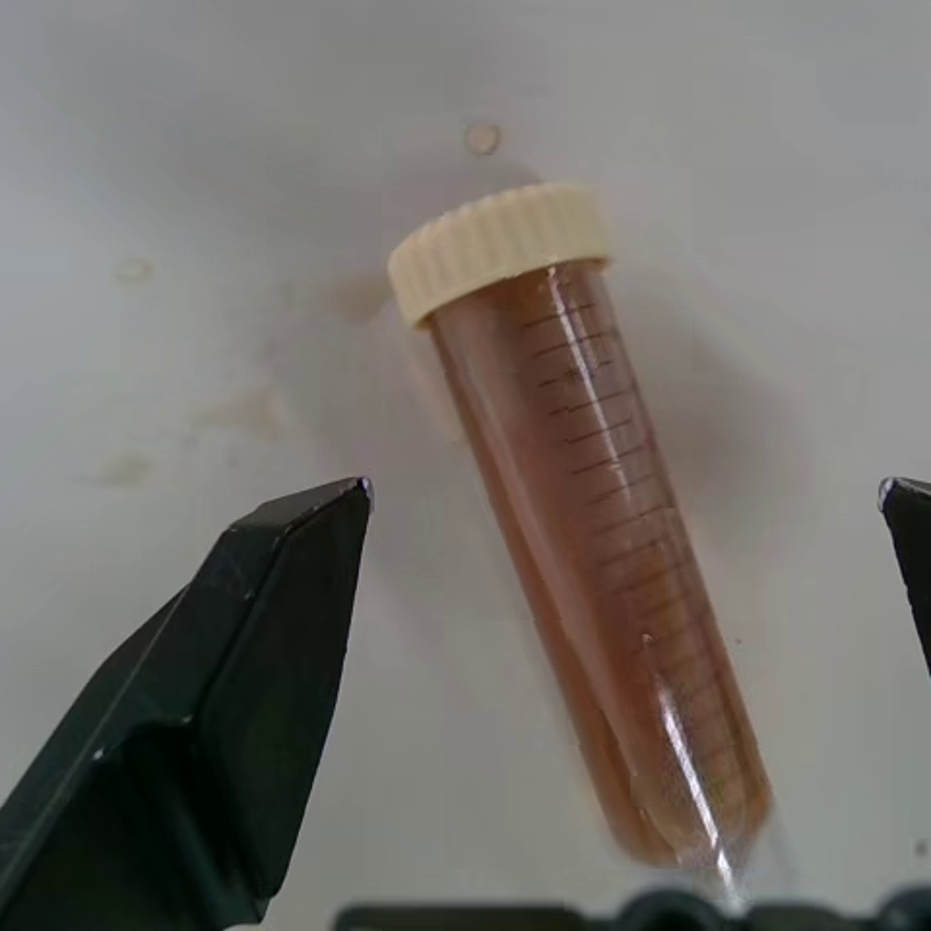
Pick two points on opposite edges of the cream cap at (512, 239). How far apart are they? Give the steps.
Physical size: about 3.6 cm
Endpoints: (393, 281), (598, 210)
Size in the image = sqrt((598 - 393)^2 + (281 - 210)^2) = 217 px
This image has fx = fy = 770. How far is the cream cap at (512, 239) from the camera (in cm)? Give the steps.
Depth = focal length * physical size / size in the image = 770 * 3.6 / 217 = 12.8 cm
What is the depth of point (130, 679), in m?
0.06
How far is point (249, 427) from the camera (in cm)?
13.7
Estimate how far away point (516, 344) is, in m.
0.12
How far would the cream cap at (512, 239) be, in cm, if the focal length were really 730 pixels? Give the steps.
Depth = focal length * physical size / size in the image = 730 * 3.6 / 217 = 12.1 cm
